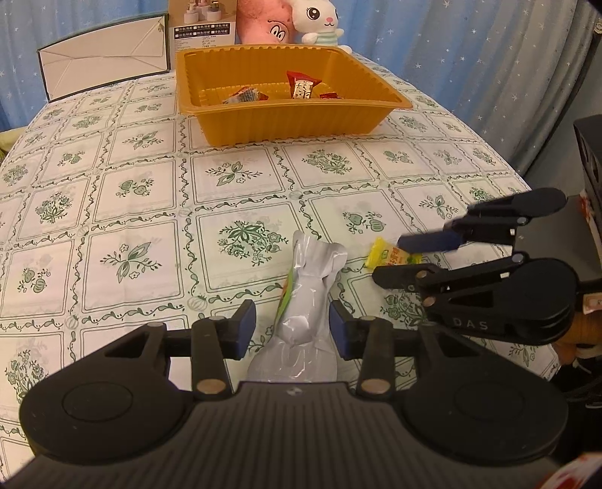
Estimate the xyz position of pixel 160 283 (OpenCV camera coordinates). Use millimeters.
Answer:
(-97, 33, 186)

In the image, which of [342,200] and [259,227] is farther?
[342,200]

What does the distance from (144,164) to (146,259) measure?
0.12 metres

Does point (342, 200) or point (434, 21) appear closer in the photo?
point (342, 200)

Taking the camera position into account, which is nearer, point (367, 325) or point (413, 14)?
point (367, 325)

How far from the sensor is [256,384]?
0.06 metres

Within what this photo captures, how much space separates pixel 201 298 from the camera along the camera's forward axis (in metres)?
0.18

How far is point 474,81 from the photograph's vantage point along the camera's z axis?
0.81 meters

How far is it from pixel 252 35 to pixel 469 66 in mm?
840

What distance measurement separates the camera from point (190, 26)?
1.305 ft

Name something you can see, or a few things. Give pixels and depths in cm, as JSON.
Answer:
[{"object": "orange tray", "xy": [285, 124], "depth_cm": 28.8}, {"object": "table", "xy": [112, 233], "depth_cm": 20.5}, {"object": "box", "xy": [203, 22], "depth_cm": 39.9}, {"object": "silver pouch", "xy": [312, 285], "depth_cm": 16.6}]

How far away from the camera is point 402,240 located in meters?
0.21

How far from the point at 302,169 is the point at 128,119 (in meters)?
0.26

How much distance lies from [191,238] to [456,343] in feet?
0.64

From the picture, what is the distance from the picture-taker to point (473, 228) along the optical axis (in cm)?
17.3

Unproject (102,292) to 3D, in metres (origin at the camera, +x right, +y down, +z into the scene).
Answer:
(-0.143, 0.041, 0.171)

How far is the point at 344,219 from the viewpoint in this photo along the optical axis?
9.76 inches

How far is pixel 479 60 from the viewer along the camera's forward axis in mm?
730
